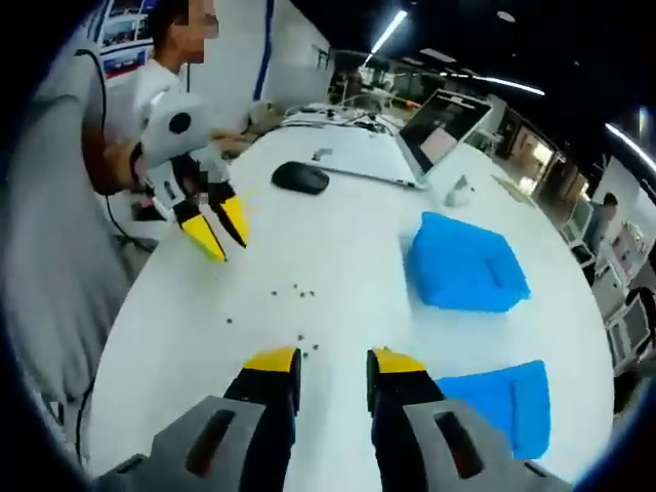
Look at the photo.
### Is the resistors at 301,294 at a shallower depth than pixel 218,85? Yes or no?
Yes

### Is pixel 515,187 at a shallower depth than pixel 330,277? Yes or no?
No

### Is pixel 414,286 at a shallower depth than pixel 439,170? Yes or no?
Yes

### Is pixel 493,373 at a shallower depth than pixel 216,295? Yes or no?
Yes

